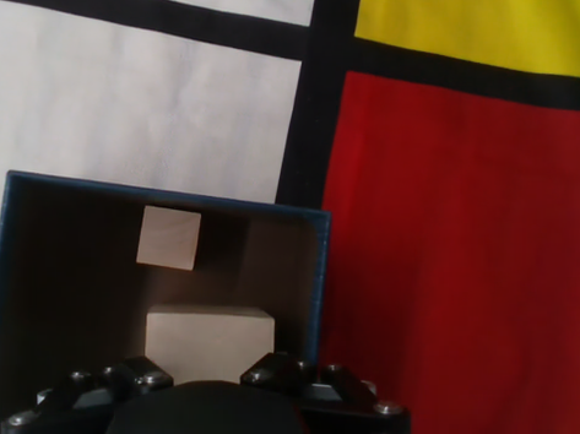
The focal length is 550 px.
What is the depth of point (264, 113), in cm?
32.6
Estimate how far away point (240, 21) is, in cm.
33.1
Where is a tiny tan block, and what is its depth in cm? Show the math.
Position in the image: (171, 226)
Opposite edges: (164, 265), (173, 209)
Apparent size = √((173 - 164)² + (265 - 209)²) = 57 px
Real size ≈ 2.9 cm
Distance = focal length · real size / apparent size = 550 · 2.9 / 57 = 28.0 cm
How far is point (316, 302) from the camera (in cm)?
24.5
